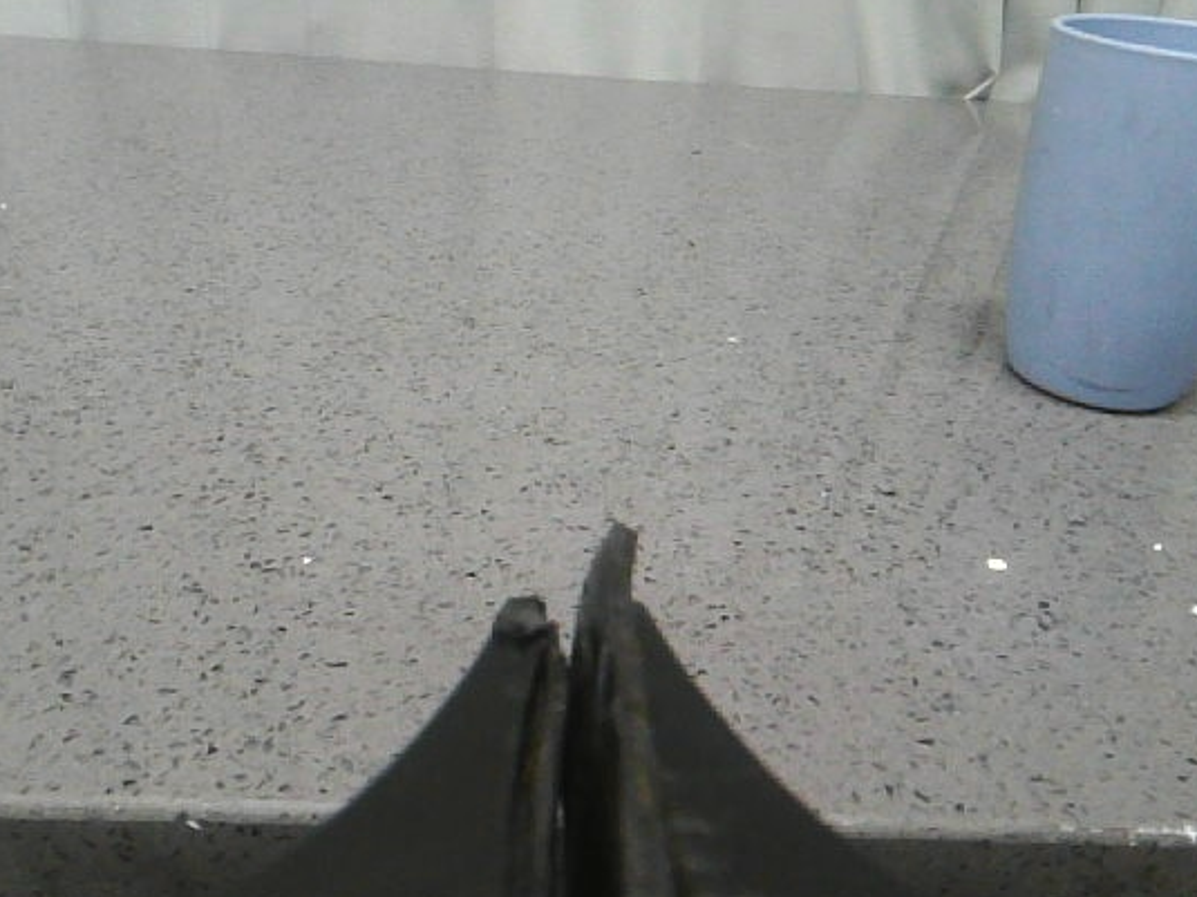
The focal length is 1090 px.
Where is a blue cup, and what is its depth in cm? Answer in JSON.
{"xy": [1148, 209], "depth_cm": 30.3}
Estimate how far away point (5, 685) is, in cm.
20.7
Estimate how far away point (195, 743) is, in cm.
19.7
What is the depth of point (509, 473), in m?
0.285
